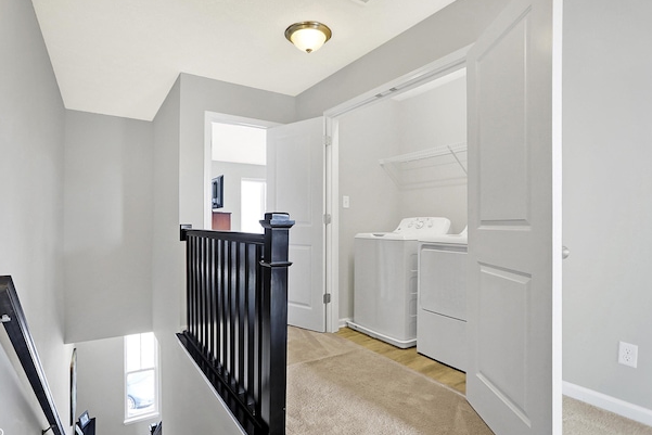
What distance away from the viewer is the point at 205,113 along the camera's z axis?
10.8 ft

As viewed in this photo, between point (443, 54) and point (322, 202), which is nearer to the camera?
point (443, 54)

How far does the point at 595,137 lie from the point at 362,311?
2.20 meters

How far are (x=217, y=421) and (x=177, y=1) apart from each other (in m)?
2.62

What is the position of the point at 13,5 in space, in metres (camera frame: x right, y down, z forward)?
(-1.60, -1.08, 1.78)

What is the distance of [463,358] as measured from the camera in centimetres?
243

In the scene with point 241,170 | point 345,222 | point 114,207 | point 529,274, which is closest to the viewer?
point 529,274

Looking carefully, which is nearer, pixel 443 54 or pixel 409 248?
pixel 443 54

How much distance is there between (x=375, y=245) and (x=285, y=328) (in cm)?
175

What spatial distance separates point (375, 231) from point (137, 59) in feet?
9.03

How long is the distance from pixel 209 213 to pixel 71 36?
171cm

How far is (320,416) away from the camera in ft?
5.99

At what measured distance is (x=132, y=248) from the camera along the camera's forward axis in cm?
463

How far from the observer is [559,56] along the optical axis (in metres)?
1.27

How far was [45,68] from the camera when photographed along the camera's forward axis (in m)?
2.76

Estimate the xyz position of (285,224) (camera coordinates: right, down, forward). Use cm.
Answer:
(-17, 3, 150)

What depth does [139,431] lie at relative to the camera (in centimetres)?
589

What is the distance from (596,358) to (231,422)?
82.2 inches

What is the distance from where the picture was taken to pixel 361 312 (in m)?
3.33

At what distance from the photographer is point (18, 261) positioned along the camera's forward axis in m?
2.07

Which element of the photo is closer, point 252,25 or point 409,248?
point 252,25

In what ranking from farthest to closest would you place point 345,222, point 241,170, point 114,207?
point 241,170, point 114,207, point 345,222

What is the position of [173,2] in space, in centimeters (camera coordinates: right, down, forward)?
(-96, -135, 221)
